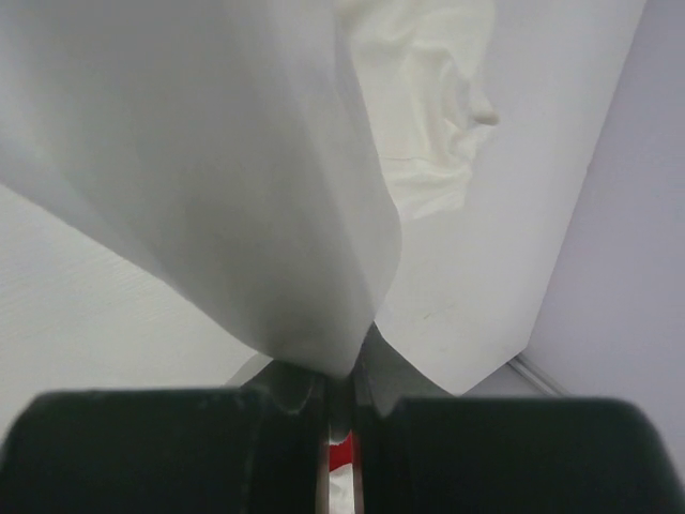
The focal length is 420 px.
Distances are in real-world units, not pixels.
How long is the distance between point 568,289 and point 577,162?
0.765ft

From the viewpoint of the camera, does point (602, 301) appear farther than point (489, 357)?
No

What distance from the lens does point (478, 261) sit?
532 mm

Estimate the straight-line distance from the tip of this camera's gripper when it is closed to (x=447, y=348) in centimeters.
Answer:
50.7

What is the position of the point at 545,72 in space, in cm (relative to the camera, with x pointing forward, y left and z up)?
(40.6, -19.8, 18.7)

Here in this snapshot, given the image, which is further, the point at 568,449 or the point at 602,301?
the point at 602,301

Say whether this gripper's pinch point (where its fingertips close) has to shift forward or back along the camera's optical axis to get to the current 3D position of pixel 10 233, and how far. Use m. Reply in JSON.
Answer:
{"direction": "forward", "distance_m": 0.073}

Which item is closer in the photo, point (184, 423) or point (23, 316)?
point (184, 423)

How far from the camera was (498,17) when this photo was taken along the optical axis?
334mm

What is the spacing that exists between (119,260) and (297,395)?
0.777ft

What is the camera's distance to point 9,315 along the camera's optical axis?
0.24m

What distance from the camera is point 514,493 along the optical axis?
29 millimetres

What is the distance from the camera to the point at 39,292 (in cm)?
24.7

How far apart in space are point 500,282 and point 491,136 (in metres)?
0.25

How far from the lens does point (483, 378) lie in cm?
78.0

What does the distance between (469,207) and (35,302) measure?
1.285 ft

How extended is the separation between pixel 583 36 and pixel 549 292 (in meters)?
0.43

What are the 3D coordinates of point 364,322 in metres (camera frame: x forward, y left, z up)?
(0.121, -0.006, -0.017)

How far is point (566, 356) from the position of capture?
74.3 centimetres

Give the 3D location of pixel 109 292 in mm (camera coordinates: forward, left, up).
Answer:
(272, 154, -20)

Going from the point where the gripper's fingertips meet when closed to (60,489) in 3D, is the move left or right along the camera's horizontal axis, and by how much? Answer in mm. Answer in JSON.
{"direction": "left", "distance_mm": 19}

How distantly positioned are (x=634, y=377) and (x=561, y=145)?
403 millimetres

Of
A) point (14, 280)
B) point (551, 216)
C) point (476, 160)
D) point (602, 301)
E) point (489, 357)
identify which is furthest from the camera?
point (489, 357)

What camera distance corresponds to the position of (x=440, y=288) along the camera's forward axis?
20.16 inches

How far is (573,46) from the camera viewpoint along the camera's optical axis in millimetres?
410

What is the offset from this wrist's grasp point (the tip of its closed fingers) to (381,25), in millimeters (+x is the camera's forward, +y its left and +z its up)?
(94, -24, 157)

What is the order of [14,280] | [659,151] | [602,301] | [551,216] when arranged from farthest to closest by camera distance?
[602,301], [551,216], [659,151], [14,280]
